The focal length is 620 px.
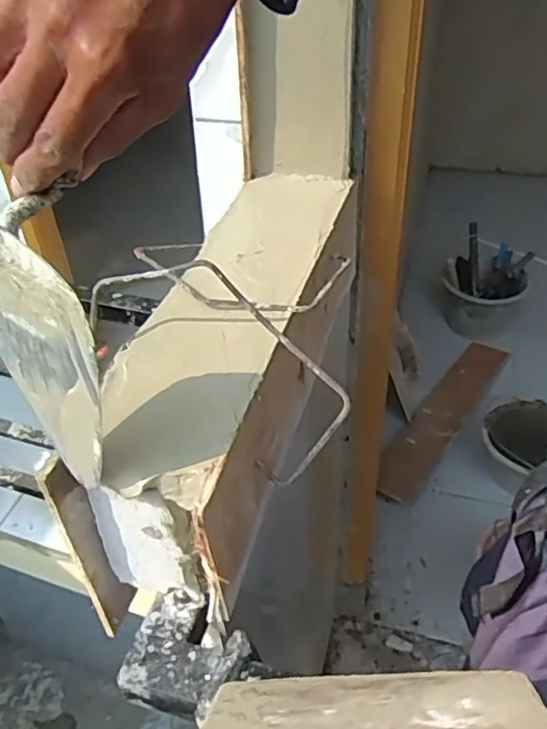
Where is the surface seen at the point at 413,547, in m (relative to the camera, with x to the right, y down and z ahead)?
(0.323, 0.422, 1.450)

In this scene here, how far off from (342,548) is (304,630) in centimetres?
36.3

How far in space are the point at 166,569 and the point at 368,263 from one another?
0.509 meters

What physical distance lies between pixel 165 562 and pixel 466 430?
1389mm

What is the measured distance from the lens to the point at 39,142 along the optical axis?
28.7 centimetres

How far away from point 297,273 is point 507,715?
1.178 ft

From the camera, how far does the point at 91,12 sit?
25.3cm

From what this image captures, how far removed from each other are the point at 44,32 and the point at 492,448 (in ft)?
4.711

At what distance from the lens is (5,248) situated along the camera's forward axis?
30.4cm

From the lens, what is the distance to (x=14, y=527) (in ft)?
5.706

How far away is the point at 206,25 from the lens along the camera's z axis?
0.286 meters

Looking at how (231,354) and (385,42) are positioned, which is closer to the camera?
(231,354)

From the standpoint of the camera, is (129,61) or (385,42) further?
(385,42)

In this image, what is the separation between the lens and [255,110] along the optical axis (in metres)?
0.644

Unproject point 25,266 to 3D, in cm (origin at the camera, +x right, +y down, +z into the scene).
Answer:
(-12.2, -4.8, 30.2)

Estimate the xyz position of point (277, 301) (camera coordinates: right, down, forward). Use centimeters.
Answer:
(0.3, -5.2, 51.2)

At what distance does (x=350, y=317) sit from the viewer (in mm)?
867

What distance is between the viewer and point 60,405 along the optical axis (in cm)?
35.1

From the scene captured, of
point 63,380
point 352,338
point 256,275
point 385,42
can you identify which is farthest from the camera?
point 352,338

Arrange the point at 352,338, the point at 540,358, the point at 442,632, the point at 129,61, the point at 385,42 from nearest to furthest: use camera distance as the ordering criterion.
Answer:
the point at 129,61
the point at 385,42
the point at 352,338
the point at 442,632
the point at 540,358

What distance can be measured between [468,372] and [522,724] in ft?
5.502

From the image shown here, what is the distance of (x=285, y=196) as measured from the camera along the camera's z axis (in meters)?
0.675

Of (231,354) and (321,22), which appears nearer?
(231,354)
